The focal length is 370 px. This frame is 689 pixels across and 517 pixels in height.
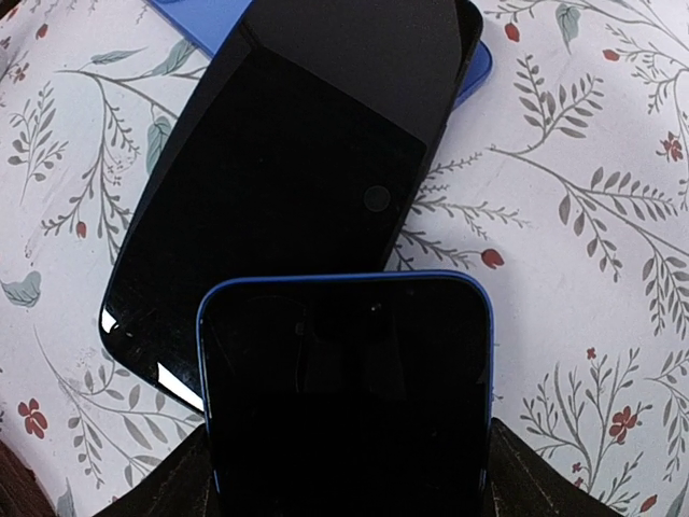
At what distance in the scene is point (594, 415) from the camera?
9.5cm

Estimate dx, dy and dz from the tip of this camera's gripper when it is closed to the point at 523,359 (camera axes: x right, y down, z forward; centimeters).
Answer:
(5.2, -2.2, 0.4)

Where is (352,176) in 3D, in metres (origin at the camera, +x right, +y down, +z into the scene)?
(0.002, -0.020, 0.091)

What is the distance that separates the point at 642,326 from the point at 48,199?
22.1cm

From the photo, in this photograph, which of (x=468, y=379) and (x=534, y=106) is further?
(x=534, y=106)

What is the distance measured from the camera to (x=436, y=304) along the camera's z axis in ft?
0.270

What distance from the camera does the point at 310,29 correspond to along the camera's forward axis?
0.313 ft

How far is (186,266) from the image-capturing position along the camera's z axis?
92 millimetres

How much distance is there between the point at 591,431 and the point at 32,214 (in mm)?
216

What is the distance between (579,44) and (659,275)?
9.7 centimetres

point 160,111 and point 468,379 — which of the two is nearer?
point 468,379

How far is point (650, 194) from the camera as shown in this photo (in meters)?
0.104

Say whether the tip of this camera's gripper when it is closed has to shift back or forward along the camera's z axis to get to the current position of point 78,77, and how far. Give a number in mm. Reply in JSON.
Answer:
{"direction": "forward", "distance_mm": 20}

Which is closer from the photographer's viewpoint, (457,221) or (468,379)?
(468,379)

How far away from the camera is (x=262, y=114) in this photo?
94 millimetres

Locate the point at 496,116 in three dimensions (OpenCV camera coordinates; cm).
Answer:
(5.0, -4.6, 10.8)

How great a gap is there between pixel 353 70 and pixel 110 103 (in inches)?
3.65

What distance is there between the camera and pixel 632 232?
0.336ft

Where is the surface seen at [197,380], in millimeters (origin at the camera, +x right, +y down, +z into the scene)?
(-40, 34, 90)

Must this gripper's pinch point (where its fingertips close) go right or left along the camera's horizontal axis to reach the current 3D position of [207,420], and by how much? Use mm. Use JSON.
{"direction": "left", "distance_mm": 36}

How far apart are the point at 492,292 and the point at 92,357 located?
5.06 inches

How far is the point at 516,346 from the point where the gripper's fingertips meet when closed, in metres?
0.056

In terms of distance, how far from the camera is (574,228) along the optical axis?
0.103 metres

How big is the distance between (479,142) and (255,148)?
6.8cm

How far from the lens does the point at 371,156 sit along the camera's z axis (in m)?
0.091
